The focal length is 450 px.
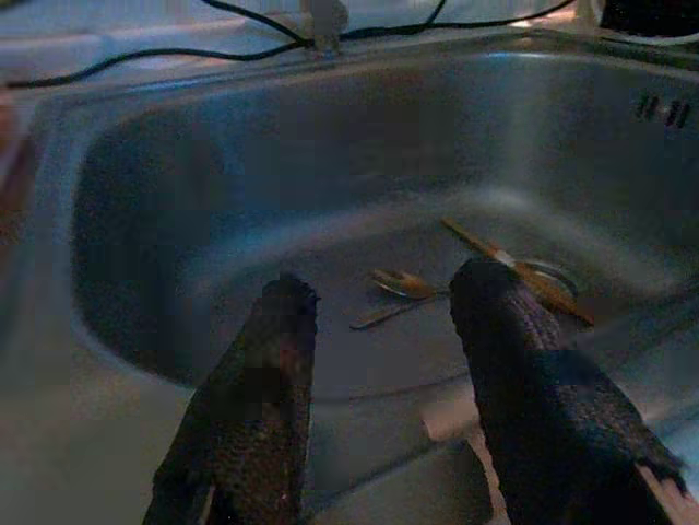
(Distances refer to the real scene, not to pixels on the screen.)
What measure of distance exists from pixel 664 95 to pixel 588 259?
6.55 inches

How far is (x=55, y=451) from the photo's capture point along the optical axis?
10.2 cm

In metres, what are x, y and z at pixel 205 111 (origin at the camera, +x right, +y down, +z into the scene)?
(-0.131, -0.143, 0.400)

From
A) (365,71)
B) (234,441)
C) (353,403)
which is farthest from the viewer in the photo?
(365,71)

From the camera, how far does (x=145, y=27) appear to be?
1.399 ft

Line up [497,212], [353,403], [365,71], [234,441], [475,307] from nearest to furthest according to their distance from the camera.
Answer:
[234,441]
[475,307]
[353,403]
[365,71]
[497,212]

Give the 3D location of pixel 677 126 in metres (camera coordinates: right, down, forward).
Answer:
(0.286, -0.125, 0.383)

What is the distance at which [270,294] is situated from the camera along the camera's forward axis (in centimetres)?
9.3

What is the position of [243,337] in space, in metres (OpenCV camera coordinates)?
(-0.019, 0.012, 0.079)

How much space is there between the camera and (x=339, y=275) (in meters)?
0.462

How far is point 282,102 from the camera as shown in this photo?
1.406 ft

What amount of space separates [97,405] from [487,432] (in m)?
0.094

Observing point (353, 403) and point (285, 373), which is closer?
point (285, 373)

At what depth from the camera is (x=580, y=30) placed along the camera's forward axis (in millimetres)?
512

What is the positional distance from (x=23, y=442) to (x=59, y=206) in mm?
161

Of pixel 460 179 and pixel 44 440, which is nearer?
pixel 44 440

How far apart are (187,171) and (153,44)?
0.471ft

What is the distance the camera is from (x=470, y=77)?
48.1 centimetres

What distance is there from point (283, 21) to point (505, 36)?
0.253 metres

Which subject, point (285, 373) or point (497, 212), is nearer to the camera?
point (285, 373)

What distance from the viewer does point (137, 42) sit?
42.8 centimetres

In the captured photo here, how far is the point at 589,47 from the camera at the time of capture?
45.7 cm

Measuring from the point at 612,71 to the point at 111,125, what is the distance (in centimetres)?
45.1
